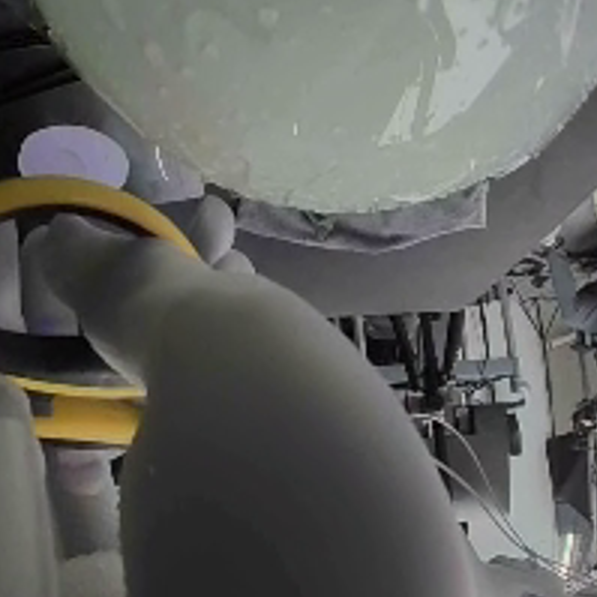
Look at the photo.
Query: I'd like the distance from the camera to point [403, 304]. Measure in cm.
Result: around 65.9 centimetres
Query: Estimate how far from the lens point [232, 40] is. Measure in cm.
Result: around 5.9 centimetres
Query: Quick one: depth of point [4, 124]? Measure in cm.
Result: around 20.8 centimetres
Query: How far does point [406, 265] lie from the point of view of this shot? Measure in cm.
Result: around 54.5 centimetres
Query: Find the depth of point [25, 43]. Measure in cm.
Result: around 18.3 centimetres
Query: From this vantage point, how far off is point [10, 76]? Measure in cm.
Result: around 19.4 centimetres
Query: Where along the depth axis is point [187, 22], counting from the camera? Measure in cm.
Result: around 5.7 centimetres
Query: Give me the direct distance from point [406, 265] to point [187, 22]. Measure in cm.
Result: around 51.3 centimetres
